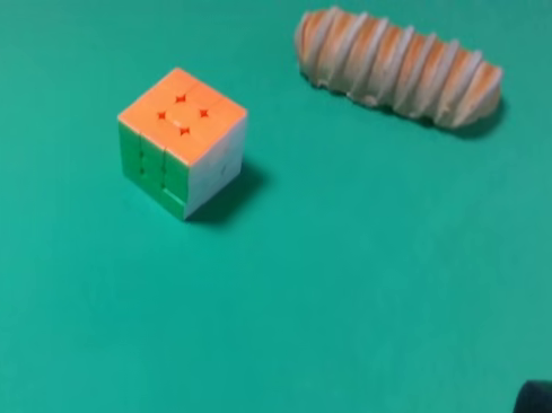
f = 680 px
required jaw opening for the cube seen at (181, 140) ... 8.0 centimeters
the cube seen at (181, 140) z-depth ... 39.6 centimeters
